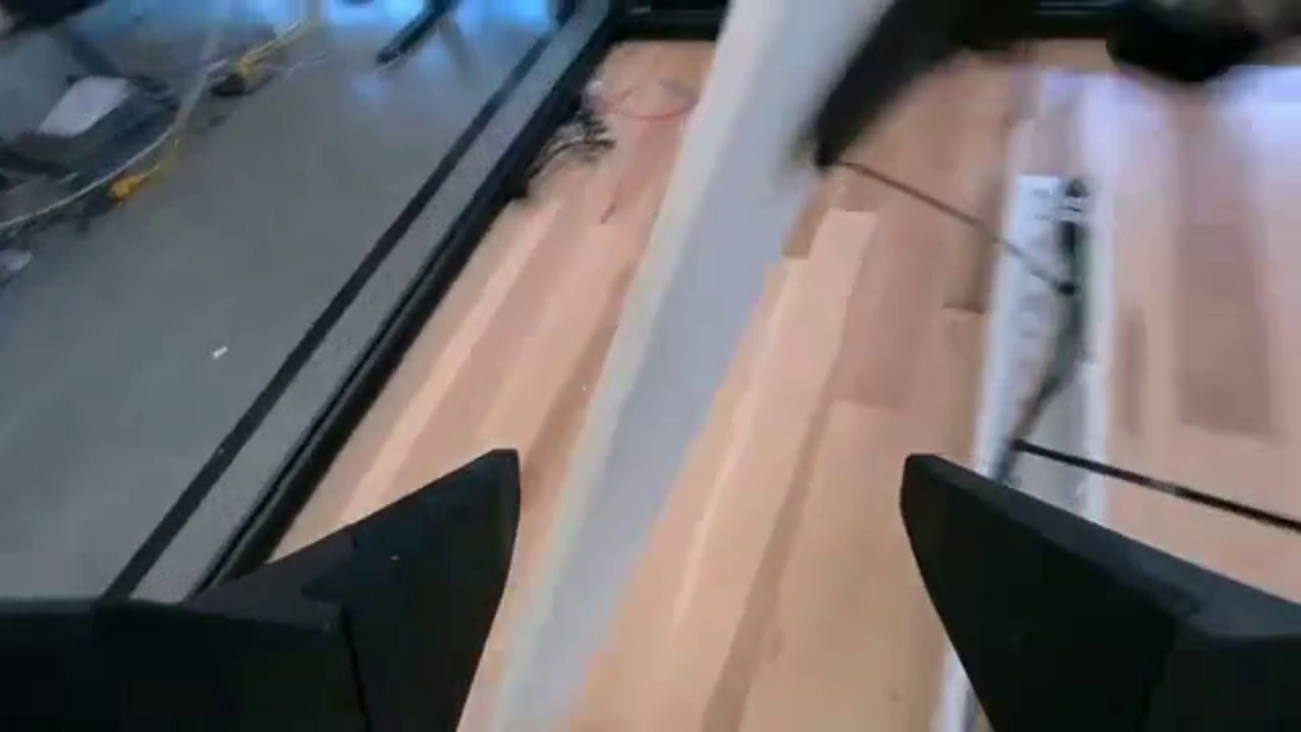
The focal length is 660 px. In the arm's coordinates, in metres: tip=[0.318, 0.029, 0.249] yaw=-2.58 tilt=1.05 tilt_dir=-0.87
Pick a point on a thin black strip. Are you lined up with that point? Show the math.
Thin black strip: at (1135, 478)
Spot straight below the gripper: below the image
Error right in the image: about 0.180 m
Error up in the image: about 0.114 m
Image right, in the arm's axes = (cos(yaw), sin(yaw)) = (cos(-2.58), sin(-2.58)) = (-0.846, -0.533)
Image up, in the arm's axes = (-sin(yaw), cos(yaw)) = (0.533, -0.846)
Move = error right * image right + error up * image up = 0.180 * (-0.846, -0.533) + 0.114 * (0.533, -0.846) = (-0.092, -0.192) m
Target = tip + move = (0.318, 0.029) + (-0.092, -0.192) = (0.226, -0.163) m
Distance to move = sqrt((-0.092)^2 + (-0.192)^2) = 0.213 m
Lined up (within 0.02 m)? 0.213 >= 0.02, so no
